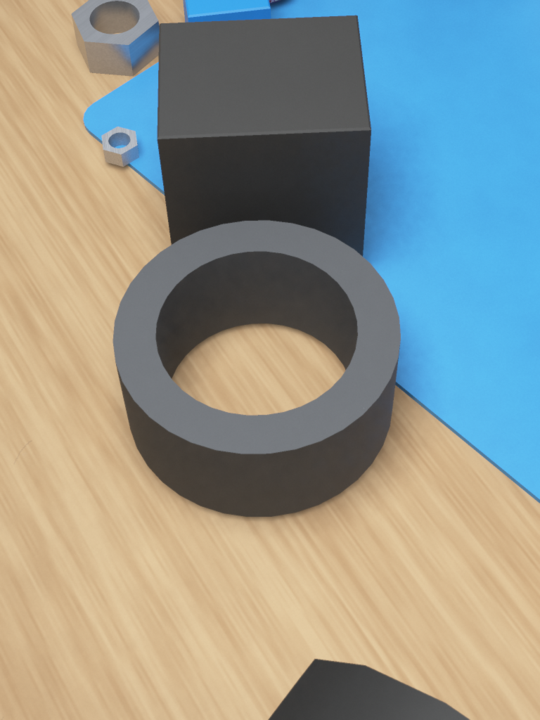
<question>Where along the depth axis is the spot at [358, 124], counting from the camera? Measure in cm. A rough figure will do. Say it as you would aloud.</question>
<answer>Forty-six centimetres.</answer>
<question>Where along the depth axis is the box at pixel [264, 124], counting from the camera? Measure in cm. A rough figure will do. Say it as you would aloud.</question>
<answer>Forty-six centimetres.</answer>
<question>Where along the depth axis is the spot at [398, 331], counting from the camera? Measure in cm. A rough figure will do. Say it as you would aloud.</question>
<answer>Forty-six centimetres.</answer>
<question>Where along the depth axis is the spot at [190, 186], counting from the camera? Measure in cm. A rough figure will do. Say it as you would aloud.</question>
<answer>Forty-eight centimetres.</answer>
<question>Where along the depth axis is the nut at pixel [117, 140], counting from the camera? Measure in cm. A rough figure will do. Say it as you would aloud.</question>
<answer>Fifty-eight centimetres.</answer>
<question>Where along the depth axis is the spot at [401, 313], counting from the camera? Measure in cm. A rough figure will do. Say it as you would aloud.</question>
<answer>Fifty-two centimetres.</answer>
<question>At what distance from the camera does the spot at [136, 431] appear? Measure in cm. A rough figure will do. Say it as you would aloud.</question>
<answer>Forty-seven centimetres.</answer>
